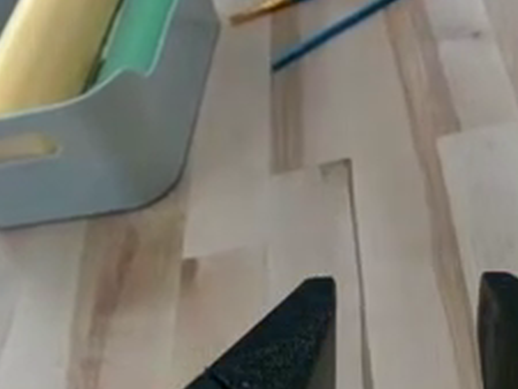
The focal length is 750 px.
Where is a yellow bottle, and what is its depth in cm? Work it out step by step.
Position in the image: (47, 49)
Edges: (11, 18), (97, 61)
Apparent size = sqrt((97 - 11)**2 + (61 - 18)**2) = 96 px
Physical size ~ 4.9 cm
Depth = focal length * physical size / apparent size = 750 * 4.9 / 96 = 38.3 cm
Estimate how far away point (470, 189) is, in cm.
34.6
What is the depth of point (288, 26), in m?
0.475
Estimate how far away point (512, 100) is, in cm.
38.0
